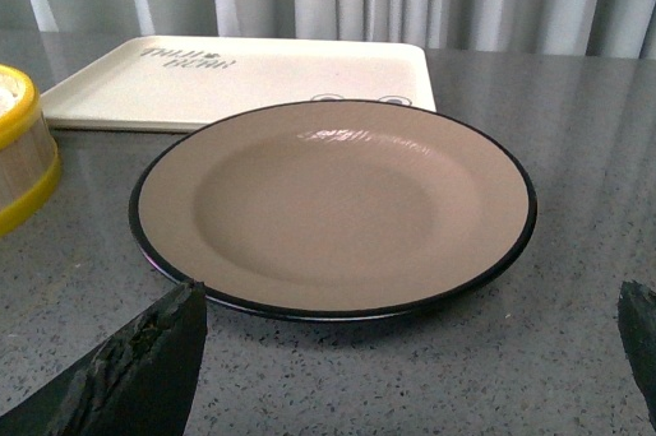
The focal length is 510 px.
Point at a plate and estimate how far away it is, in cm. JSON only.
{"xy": [310, 210], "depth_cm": 32.3}
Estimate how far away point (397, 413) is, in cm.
21.6
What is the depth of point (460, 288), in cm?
21.8
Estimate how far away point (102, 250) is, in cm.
31.3
